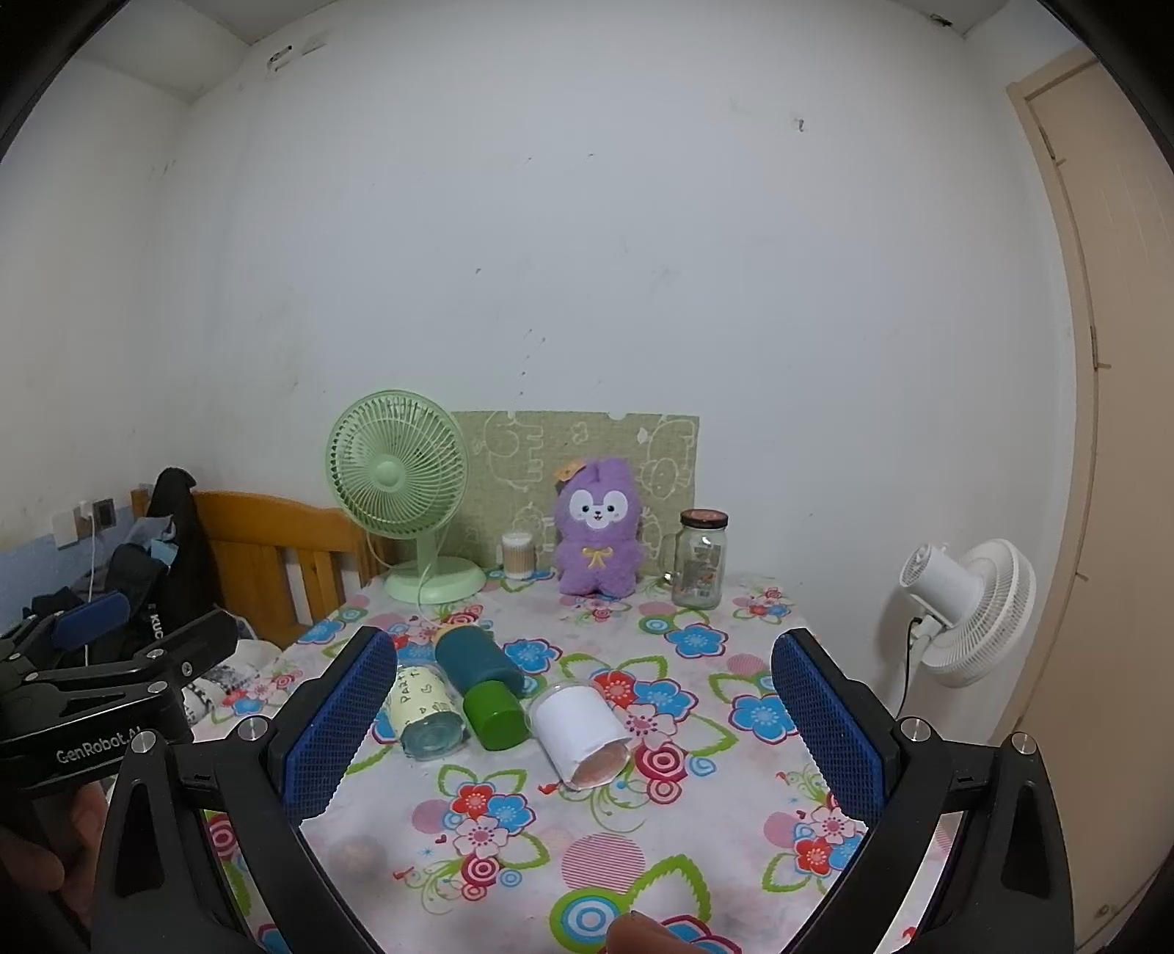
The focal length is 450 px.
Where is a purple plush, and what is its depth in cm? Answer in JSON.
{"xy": [596, 511], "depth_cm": 70.6}
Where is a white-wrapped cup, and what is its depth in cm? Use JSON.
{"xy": [572, 720], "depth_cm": 32.8}
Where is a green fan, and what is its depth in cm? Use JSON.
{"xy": [397, 459], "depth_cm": 57.4}
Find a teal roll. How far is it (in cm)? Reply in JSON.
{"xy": [470, 657], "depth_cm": 42.9}
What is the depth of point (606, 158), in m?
0.644
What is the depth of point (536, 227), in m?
0.685
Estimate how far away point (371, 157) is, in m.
0.655
